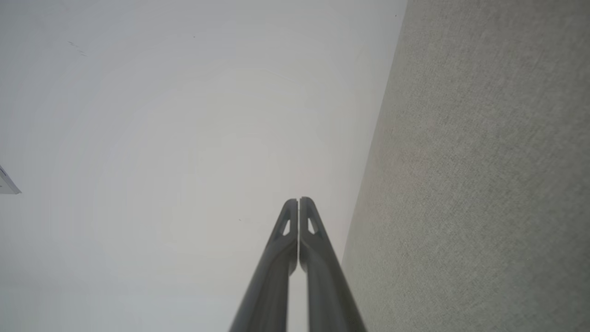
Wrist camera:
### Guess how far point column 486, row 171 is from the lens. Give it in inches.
About 6.0in.

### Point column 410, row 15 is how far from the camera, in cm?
About 27.3cm.

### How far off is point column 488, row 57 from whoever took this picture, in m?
About 0.150m.

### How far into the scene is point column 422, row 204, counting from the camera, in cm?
About 22.4cm.

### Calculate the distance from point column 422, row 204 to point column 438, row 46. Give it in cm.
About 15.3cm.

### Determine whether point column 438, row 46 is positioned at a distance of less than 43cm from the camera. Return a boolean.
True

